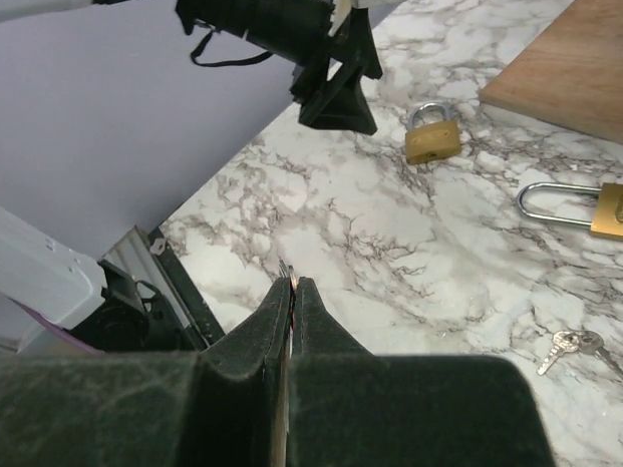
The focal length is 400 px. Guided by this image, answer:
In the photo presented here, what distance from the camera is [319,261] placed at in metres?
0.486

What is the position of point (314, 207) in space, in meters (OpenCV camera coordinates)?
(0.004, -0.035, 0.541)

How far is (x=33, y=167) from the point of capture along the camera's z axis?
57.8 centimetres

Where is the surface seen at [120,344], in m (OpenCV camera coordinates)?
(-0.202, 0.117, 0.414)

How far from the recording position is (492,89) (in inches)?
19.61

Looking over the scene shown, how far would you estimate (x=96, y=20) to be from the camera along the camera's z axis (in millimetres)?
537

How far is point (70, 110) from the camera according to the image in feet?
1.870

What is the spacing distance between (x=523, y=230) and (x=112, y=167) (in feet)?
1.970

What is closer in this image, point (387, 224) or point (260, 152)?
point (387, 224)

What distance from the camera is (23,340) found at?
26.41 inches

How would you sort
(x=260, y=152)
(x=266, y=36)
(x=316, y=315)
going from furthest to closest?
(x=260, y=152) > (x=266, y=36) > (x=316, y=315)

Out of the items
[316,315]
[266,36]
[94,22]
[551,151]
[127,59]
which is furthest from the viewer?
[127,59]

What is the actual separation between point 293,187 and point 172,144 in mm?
248

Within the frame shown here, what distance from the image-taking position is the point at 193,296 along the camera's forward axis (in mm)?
553

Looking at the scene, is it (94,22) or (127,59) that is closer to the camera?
(94,22)

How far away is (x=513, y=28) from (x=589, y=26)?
0.104 m

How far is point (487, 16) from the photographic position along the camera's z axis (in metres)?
0.607

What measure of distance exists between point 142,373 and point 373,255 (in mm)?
431

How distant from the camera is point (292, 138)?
25.69 inches

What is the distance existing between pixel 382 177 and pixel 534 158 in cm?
17.5

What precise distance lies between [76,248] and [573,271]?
0.716 metres

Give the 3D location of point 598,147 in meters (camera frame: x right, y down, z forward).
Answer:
(0.299, -0.089, 0.405)
